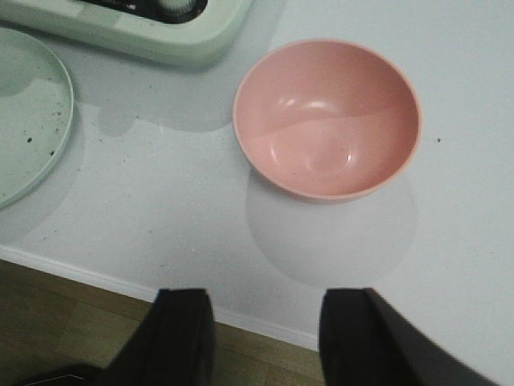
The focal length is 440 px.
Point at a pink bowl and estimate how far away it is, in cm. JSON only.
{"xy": [327, 113], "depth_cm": 36.8}
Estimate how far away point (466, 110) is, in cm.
38.6
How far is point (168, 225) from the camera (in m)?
0.35
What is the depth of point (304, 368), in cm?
103.9
